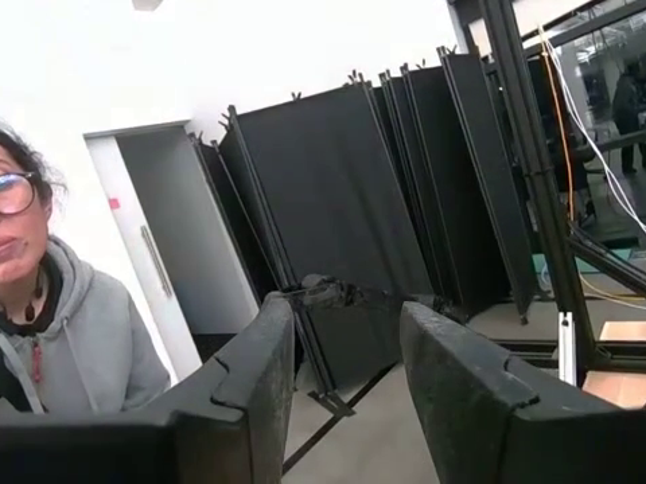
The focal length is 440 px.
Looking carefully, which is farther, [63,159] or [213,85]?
[213,85]

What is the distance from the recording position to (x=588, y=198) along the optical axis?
341.1 cm

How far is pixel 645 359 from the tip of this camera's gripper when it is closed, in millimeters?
810

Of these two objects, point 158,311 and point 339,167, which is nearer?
point 339,167

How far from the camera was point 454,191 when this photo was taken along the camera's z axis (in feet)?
9.989

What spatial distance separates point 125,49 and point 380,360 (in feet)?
9.591

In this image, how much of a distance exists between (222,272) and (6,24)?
2221 mm

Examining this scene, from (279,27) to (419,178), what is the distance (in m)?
1.500

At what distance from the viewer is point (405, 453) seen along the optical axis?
78.21 inches

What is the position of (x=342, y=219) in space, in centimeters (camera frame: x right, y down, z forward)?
(12.0, -13.8, 271.6)

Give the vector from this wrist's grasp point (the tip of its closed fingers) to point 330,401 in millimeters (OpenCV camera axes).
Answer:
(37, 964, 2560)

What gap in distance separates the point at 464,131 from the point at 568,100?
98.0cm

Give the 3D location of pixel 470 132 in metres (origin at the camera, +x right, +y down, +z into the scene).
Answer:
(0.950, -0.708, 2.822)

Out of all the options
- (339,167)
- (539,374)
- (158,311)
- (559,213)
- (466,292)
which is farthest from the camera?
(158,311)

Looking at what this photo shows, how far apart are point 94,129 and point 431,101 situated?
7.817ft

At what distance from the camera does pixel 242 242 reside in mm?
2920

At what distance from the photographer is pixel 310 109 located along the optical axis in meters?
2.660

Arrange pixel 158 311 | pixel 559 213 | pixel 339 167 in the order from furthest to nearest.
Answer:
pixel 158 311, pixel 339 167, pixel 559 213

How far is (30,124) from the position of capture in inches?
107.73

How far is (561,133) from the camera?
10.707 ft

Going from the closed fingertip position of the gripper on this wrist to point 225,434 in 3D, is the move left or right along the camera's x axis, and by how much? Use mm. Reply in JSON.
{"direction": "left", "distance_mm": 18}

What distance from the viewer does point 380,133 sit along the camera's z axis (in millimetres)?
2868

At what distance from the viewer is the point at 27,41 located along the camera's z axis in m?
2.780

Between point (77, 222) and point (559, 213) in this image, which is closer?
point (559, 213)

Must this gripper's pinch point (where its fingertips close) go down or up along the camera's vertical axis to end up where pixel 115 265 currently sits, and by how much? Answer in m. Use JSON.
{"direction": "down", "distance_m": 0.154}

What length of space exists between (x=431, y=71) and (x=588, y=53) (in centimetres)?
134.5

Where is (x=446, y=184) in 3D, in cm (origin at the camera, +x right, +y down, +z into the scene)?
(84.8, -39.4, 301.7)
